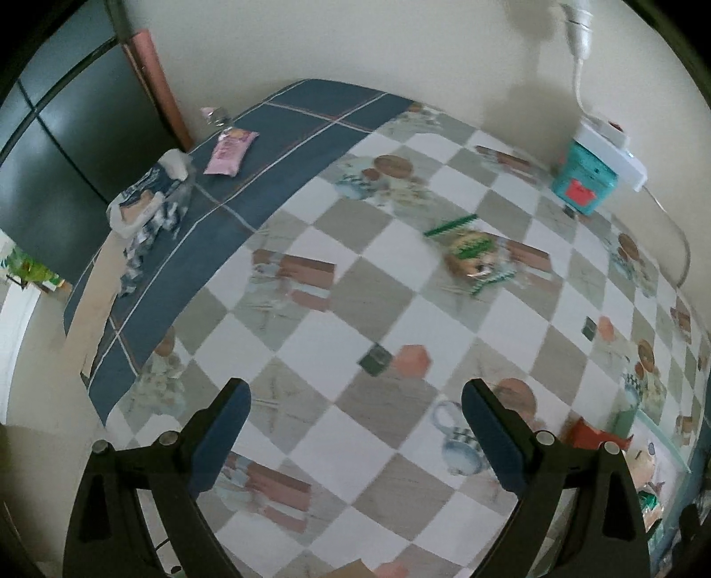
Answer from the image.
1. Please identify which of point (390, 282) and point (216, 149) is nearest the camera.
point (390, 282)
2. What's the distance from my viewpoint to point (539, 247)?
10.0 inches
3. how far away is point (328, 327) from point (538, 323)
8.0 inches
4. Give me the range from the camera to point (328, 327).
9.3 inches
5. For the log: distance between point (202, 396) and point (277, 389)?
3.0 inches
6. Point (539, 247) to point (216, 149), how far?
16.9 inches
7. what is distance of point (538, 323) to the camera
8.8 inches
